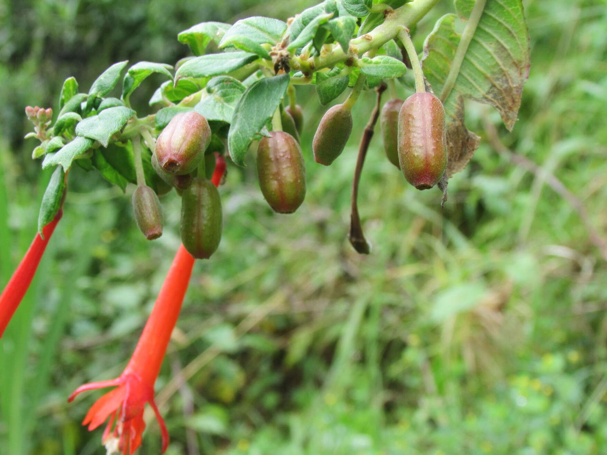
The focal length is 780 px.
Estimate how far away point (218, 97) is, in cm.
17.0
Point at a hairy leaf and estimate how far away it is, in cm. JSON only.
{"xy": [255, 113], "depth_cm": 15.7}
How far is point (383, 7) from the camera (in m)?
0.17
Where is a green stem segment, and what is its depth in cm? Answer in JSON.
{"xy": [413, 59], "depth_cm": 16.0}
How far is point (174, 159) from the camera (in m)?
0.15
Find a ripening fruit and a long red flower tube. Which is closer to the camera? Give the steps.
Ripening fruit: at (422, 140), depth ≈ 15.5 cm
Long red flower tube: at (7, 300), depth ≈ 19.4 cm
Comparison: 15.5 < 19.4
Closer to the camera: ripening fruit
